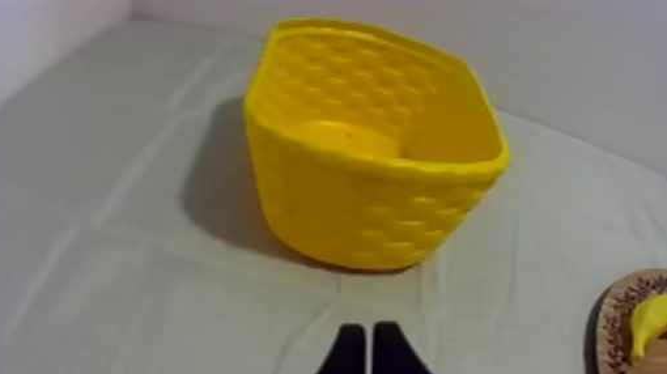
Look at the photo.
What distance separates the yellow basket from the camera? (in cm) 31.2
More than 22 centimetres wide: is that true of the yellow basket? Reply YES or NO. NO
